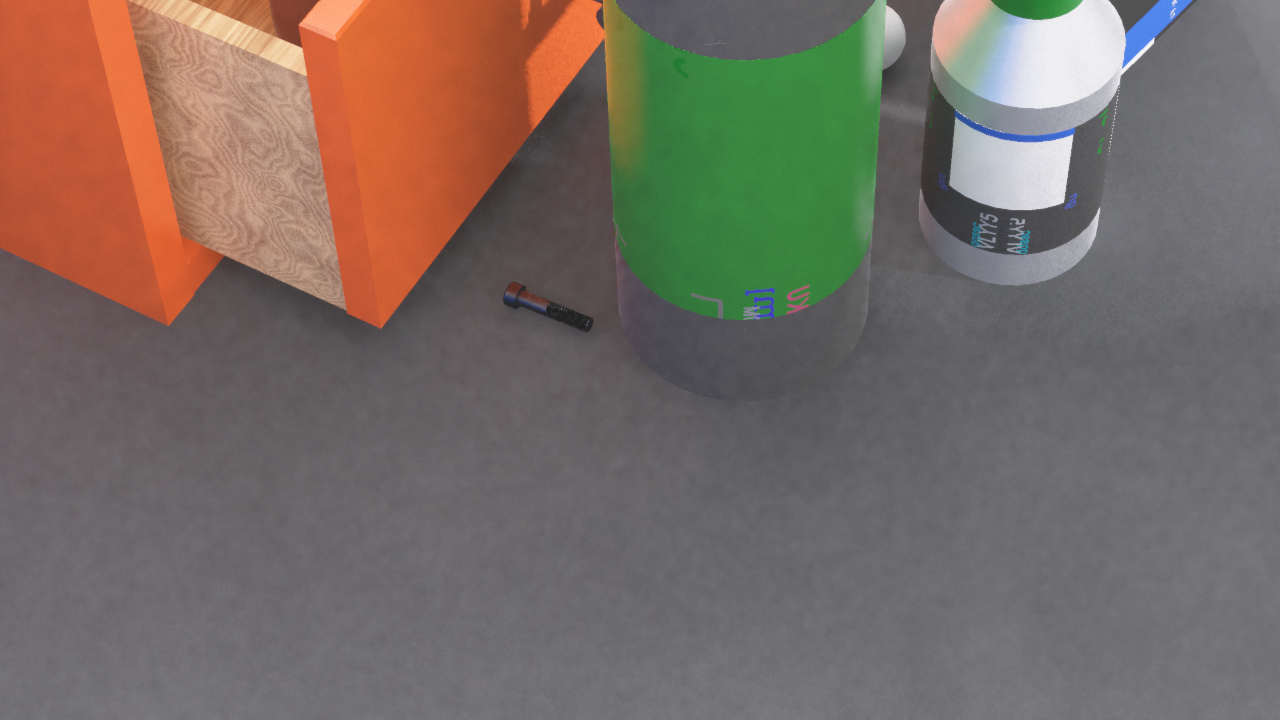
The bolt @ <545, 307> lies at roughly 91cm from the camera.
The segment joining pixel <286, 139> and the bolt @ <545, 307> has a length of 11cm.
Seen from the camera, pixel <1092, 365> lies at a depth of 90cm.
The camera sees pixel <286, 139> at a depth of 84cm.
